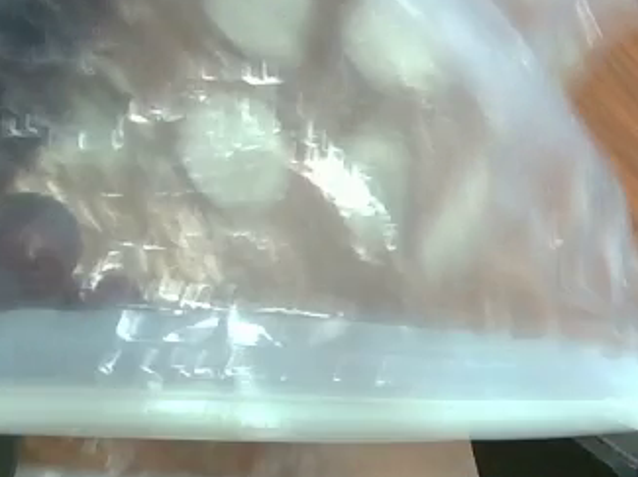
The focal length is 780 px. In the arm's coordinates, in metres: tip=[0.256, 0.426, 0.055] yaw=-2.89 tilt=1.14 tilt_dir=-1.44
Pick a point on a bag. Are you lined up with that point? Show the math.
Bag: at (73, 124)
Spot straight below the gripper: (204, 395)
Offset right in the image ≈ -0.035 m
Offset up in the image ≈ 0.062 m
Image right, in the arm's axes = (cos(yaw), sin(yaw)) = (cos(-2.89), sin(-2.89)) = (-0.969, -0.249)
Image up, in the arm's axes = (-sin(yaw), cos(yaw)) = (0.249, -0.969)
Move = offset right × image right + offset up × image up = -0.035 × (-0.969, -0.249) + 0.062 × (0.249, -0.969) = (0.049, -0.051) m
Target = tip + move = (0.256, 0.426) + (0.049, -0.051) = (0.305, 0.375) m
Length of the move = √(0.049² + (-0.051)²) = 0.071 m
Lined up (within 0.02 m)? 0.071 ≥ 0.02, so no
